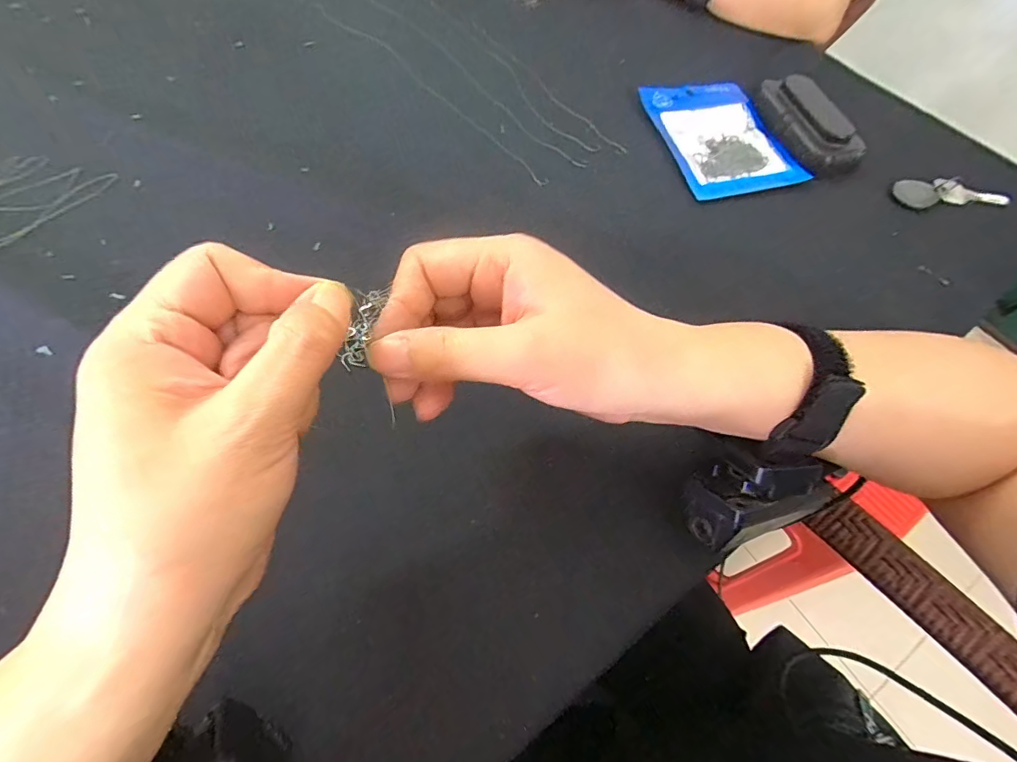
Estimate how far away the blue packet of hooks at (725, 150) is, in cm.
39.7
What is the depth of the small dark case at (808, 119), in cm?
39.2
